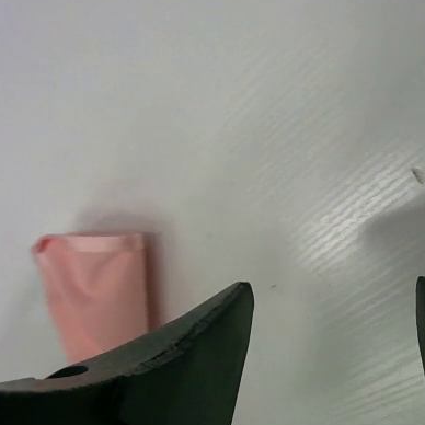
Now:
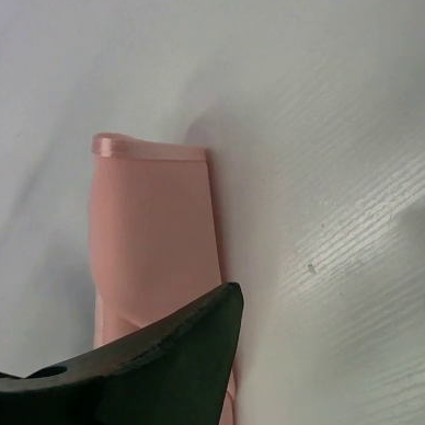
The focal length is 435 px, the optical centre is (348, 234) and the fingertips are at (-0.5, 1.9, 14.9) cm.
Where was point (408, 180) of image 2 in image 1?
[377, 194]
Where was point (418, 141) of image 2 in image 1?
[388, 152]
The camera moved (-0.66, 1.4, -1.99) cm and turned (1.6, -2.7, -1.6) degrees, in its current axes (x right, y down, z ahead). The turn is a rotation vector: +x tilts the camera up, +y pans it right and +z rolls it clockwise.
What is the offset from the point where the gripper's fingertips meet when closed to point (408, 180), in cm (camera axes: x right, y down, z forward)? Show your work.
In image 1: (377, 194)
Lens distortion: small
Without the rotation = (377, 194) rotated by (-1.6, 2.7, 1.6) degrees = (399, 207)
Parallax in y = 207 − 180 = 27 px
Pixels from centre = 207 − 234 = -27 px
Depth = (focal length × move down − pixels from centre × move ahead) / parallax = (435 × 1.4 − (-27) × (-1.99)) / 27 = (609 − 53.73) / 27 = 555.27 / 27 = 20.6 cm
Right of the camera = (x − centre x) × depth / focal length = (408 − 348) × 20.6 / 435 = 2.8 cm
Down from the camera = (y − centre y) × depth / focal length = (180 − 234) × 20.6 / 435 = -2.6 cm
Offset = (right, down, depth) − fingertips = (2.8, -2.6, 20.6) − (-0.5, 1.9, 14.9) = (3.3, -4.5, 5.7) cm
Between the fingers? no
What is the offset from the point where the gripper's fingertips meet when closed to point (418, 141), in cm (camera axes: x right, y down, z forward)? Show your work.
In image 1: (388, 152)
Lens distortion: small
Without the rotation = (388, 152) rotated by (-1.6, 2.7, 1.6) degrees = (411, 166)
Parallax in y = 166 − 141 = 25 px
Pixels from centre = 166 − 234 = -68 px
Depth = (focal length × move down − pixels from centre × move ahead) / parallax = (435 × 1.4 − (-68) × (-1.99)) / 25 = (609 − 135.32) / 25 = 473.68 / 25 = 18.9 cm
Right of the camera = (x − centre x) × depth / focal length = (418 − 348) × 18.9 / 435 = 3.0 cm
Down from the camera = (y − centre y) × depth / focal length = (141 − 234) × 18.9 / 435 = -4.0 cm
Offset = (right, down, depth) − fingertips = (3.0, -4.0, 18.9) − (-0.5, 1.9, 14.9) = (3.5, -5.9, 4.0) cm
Between the fingers? no
